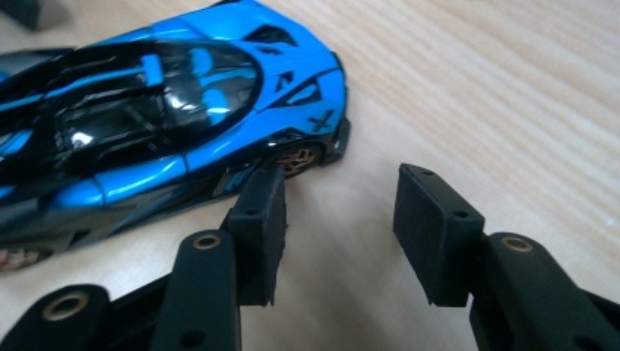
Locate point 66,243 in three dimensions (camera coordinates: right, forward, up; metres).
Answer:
(-0.079, 0.103, -0.022)

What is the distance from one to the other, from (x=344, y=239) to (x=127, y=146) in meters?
0.07

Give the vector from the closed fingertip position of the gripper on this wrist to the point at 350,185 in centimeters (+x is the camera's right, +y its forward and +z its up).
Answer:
(0.6, 0.7, 0.3)

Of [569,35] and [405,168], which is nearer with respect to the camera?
[405,168]

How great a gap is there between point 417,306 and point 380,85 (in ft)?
0.29

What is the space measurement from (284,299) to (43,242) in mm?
77

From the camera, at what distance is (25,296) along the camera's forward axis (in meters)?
0.10

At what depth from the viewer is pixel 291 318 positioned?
10.1 cm

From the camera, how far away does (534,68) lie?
14.4 cm

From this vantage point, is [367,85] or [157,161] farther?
[367,85]

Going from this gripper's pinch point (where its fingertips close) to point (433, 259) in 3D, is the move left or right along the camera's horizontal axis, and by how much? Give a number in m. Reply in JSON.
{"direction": "right", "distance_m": 0.020}

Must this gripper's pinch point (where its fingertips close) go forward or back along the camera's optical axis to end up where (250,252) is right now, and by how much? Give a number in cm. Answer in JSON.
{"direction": "back", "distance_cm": 4.4}

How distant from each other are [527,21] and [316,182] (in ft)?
0.45

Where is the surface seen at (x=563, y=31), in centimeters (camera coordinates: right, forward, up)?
(12.4, 15.4, 7.0)

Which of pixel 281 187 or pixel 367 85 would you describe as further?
pixel 367 85

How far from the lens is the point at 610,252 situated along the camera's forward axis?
0.370 feet

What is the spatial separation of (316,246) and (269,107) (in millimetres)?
50

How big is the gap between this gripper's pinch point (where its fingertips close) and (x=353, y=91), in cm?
4.9

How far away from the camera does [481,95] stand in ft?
0.45

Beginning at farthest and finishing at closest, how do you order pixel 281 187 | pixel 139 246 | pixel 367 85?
pixel 367 85 > pixel 139 246 > pixel 281 187

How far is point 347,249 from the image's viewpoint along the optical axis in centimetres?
11.0

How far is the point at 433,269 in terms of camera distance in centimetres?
7.2

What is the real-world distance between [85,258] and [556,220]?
0.552 ft

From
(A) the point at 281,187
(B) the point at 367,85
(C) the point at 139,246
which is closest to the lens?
(A) the point at 281,187

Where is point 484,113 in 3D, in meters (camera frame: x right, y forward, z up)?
(0.074, 0.134, 0.026)

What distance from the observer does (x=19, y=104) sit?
0.263 ft

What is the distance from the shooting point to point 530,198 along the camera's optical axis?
4.71 inches
